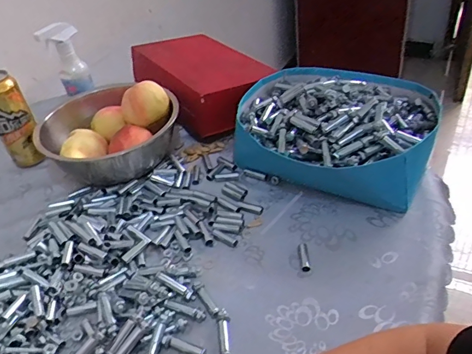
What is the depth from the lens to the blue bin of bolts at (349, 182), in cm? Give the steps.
Edge pixels: (241, 99), (431, 155)
Actual size parallel to the image plane ≈ 32.0 cm
Apparent size = √((431 − 241)² + (155 − 99)²) = 198 px
Focal length ≈ 420 px
Distance = focal length × actual size / apparent size = 420 × 32.0 / 198 = 67.9 cm
